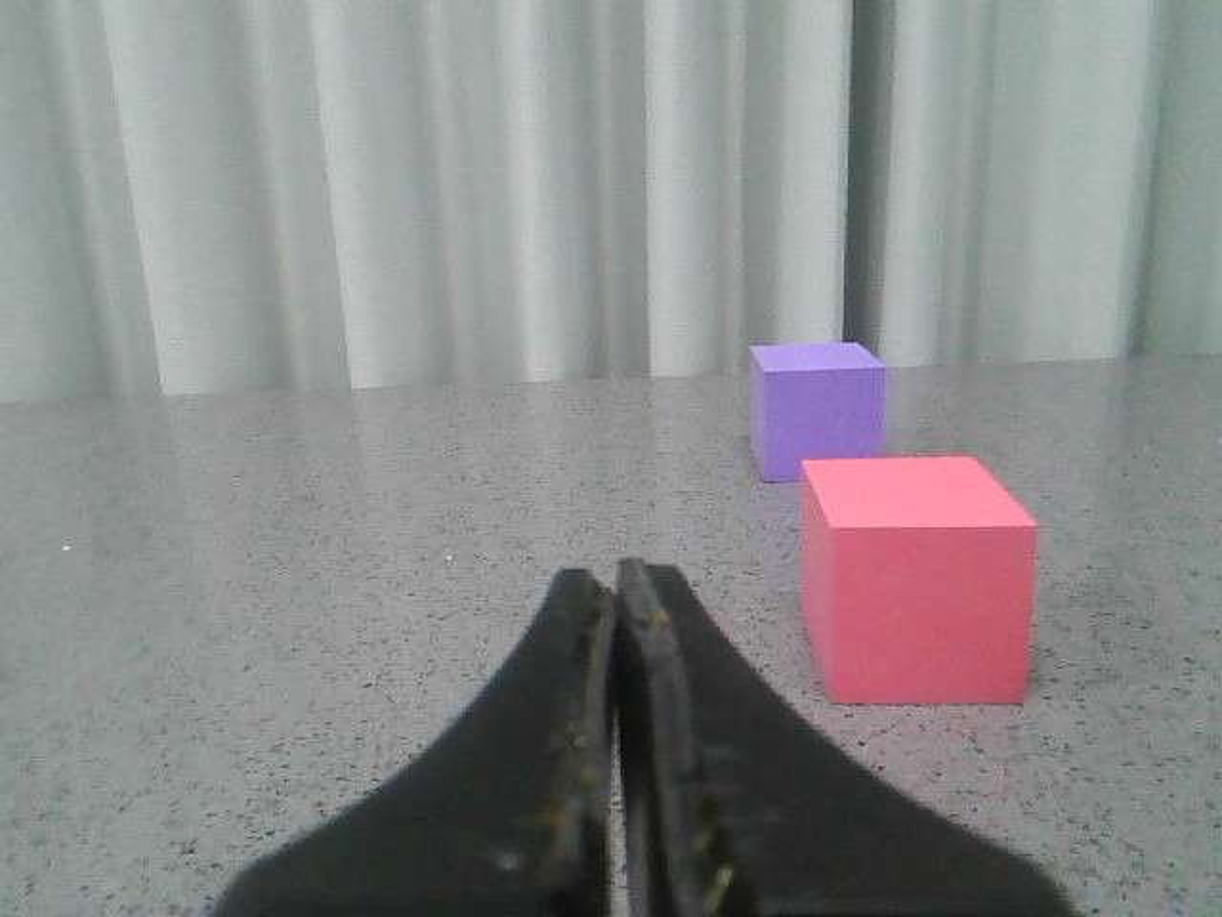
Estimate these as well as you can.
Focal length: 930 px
Suppose a leash fixed at the camera lets a toy go as far as the red-pink cube located at x=919, y=545 at most. Could the toy get to the purple cube located at x=816, y=392?
no
Trimming the picture strip by strip from its top, does the purple cube located at x=816, y=392 survive longer than the red-pink cube located at x=919, y=545?
no
Would a camera move just long enough to touch the purple cube located at x=816, y=392 be too short to touch the red-pink cube located at x=919, y=545?
no
